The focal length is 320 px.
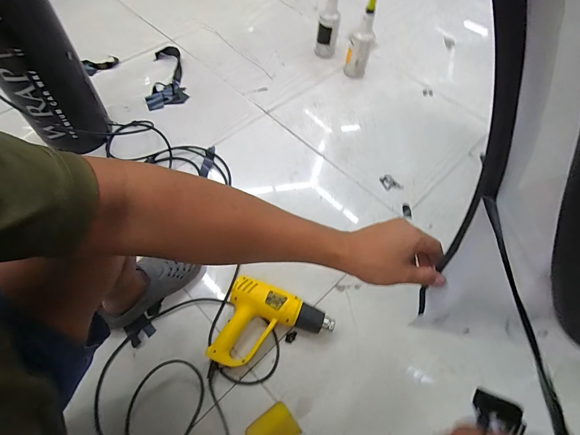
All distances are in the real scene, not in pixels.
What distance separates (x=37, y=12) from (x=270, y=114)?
0.688 m

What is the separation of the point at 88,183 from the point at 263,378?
61.6 cm

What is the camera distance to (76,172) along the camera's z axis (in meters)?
0.245

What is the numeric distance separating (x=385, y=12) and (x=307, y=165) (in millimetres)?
958

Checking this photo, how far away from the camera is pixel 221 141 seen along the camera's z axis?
3.591 feet

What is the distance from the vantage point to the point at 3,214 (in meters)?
0.204

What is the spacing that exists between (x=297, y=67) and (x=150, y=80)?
630 mm

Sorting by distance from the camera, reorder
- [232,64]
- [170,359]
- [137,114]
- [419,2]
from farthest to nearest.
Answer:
[419,2] > [232,64] > [137,114] > [170,359]

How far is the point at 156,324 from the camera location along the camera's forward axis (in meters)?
0.759

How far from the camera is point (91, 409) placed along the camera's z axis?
2.144 ft

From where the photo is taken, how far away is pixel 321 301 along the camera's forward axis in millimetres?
821

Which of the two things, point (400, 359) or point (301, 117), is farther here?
point (301, 117)

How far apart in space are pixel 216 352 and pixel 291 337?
0.583 ft

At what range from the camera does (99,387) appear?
26.51 inches

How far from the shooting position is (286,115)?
117.1cm

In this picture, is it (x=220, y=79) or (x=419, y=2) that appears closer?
(x=220, y=79)

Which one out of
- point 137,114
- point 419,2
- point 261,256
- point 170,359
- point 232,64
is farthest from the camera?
point 419,2

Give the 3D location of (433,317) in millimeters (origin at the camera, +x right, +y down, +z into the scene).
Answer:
(185, 130, 417)

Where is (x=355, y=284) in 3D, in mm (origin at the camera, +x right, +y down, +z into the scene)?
(173, 176, 846)

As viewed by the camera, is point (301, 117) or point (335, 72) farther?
point (335, 72)

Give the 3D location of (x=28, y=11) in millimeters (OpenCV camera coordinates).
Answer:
(-628, -496, 753)

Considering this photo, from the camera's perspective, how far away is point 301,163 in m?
1.053

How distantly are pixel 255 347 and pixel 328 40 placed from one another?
122.2 cm
